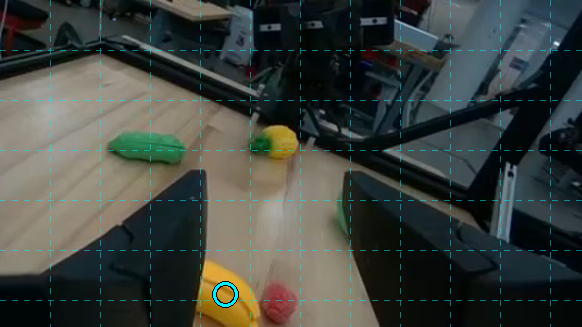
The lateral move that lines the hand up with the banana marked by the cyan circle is 2.0 cm to the left.
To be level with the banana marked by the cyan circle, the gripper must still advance 14.8 cm.
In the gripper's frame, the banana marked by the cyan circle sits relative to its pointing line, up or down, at 16.7 cm down.
